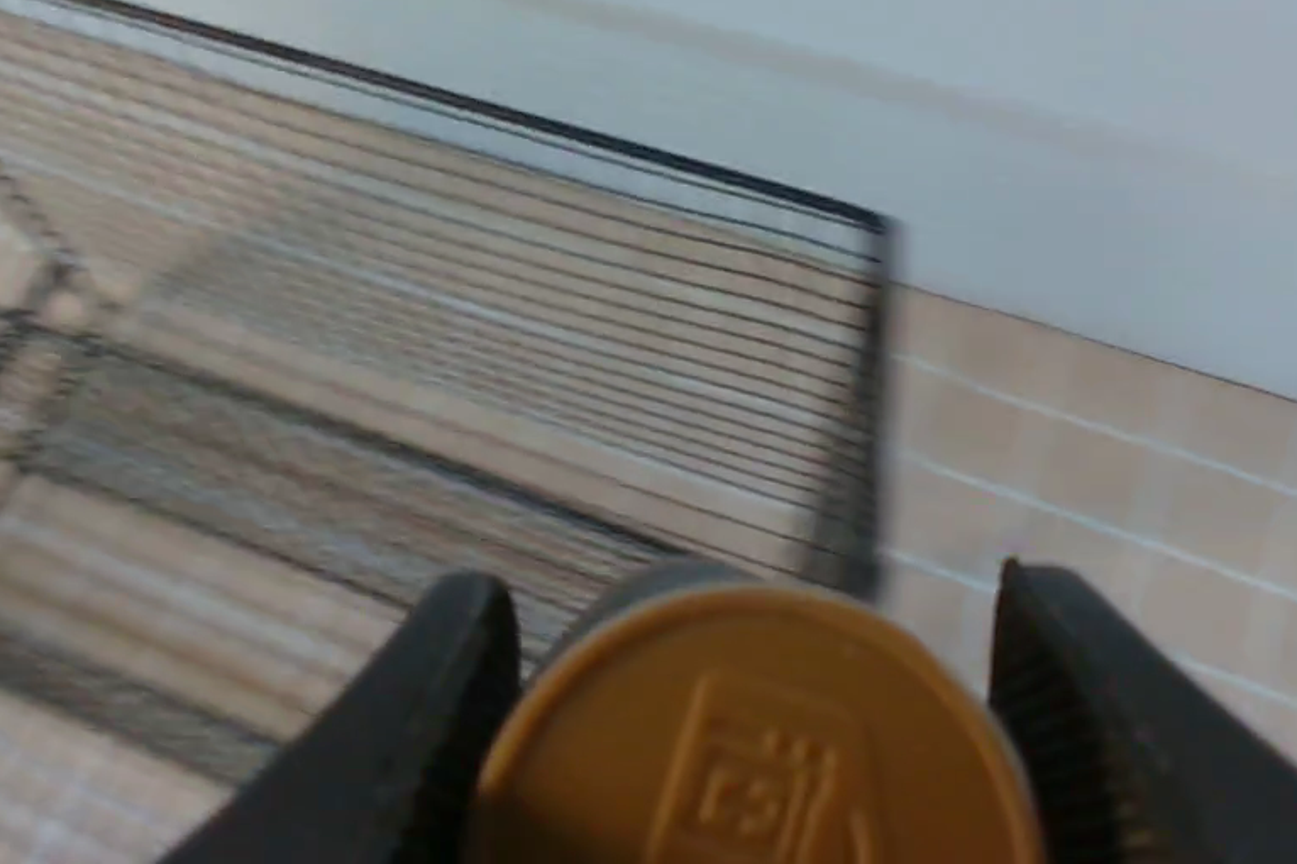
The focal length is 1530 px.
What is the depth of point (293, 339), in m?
0.662
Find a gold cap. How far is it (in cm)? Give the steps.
Pixel: (756, 747)
Edge pixels: (507, 722), (996, 722)
Apparent size = 996 - 507 = 489 px
Physical size ~ 2.8 cm
Depth = focal length * physical size / apparent size = 1530 * 2.8 / 489 = 8.8 cm
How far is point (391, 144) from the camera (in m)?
0.712
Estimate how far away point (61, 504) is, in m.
0.635
